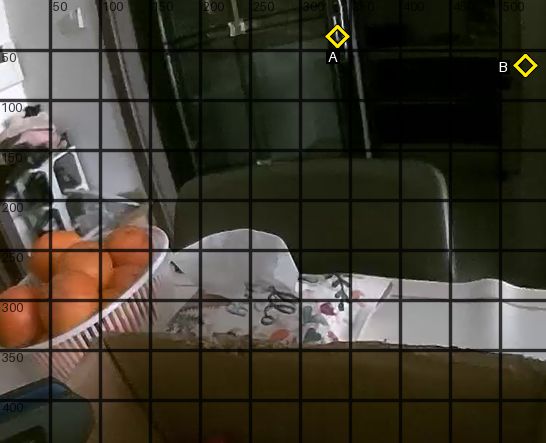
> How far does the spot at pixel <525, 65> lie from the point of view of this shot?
1.17 m
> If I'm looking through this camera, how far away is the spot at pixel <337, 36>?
1.27 m
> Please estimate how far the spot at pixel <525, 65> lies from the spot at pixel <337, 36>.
0.57 m
